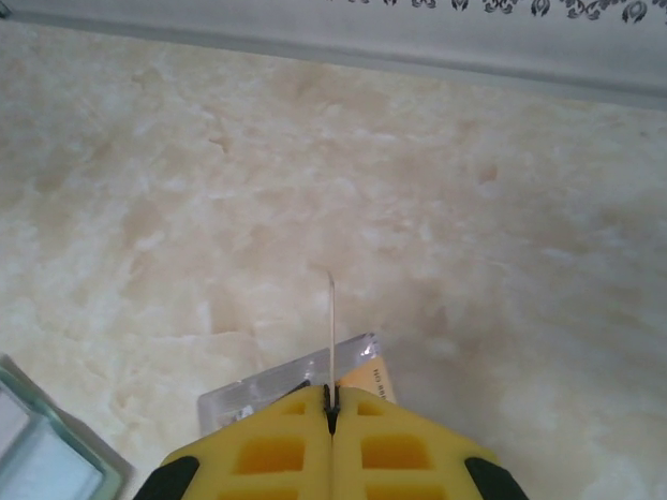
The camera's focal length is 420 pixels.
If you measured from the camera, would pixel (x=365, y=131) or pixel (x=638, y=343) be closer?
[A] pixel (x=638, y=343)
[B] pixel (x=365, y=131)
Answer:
A
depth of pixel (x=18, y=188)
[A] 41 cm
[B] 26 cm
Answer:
A
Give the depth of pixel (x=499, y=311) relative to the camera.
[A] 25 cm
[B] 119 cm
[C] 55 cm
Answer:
A
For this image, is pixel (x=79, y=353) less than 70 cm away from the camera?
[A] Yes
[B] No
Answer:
A
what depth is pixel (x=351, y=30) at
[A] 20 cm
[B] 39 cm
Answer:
B
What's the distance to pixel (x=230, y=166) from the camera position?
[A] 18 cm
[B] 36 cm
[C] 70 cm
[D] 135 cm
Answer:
B
